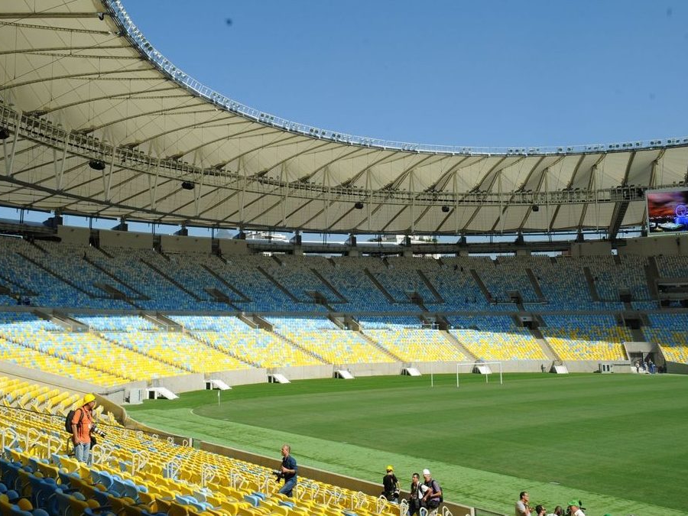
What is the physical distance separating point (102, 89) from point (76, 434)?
2517 centimetres

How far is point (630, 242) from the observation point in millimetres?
65336

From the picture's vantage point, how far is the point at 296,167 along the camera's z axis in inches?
1903

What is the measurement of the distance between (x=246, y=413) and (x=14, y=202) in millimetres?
32341

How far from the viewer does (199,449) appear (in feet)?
59.3

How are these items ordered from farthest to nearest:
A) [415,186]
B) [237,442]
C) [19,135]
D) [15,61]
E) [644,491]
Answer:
[415,186], [19,135], [15,61], [237,442], [644,491]

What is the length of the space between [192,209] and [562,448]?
39.5 metres

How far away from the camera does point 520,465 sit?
17690 millimetres

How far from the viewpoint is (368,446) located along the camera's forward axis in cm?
2073

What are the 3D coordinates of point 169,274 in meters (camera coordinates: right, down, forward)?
(-14.74, 1.35, 54.19)

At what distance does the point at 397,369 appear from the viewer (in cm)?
4855

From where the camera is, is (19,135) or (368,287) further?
(368,287)

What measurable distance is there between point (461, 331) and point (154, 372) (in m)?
30.5

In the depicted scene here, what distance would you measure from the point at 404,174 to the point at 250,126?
682 inches

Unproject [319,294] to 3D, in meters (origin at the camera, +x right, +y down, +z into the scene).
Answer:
(-2.21, 3.34, 59.18)

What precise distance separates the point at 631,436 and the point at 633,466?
182 inches

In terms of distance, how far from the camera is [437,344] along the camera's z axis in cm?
5382

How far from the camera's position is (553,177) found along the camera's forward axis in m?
55.7

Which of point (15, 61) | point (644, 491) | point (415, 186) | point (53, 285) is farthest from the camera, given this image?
point (415, 186)

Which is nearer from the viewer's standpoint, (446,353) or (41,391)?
(41,391)

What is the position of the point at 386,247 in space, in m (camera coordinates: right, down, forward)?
(4.49, -1.14, 69.34)

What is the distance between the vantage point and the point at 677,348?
173 ft
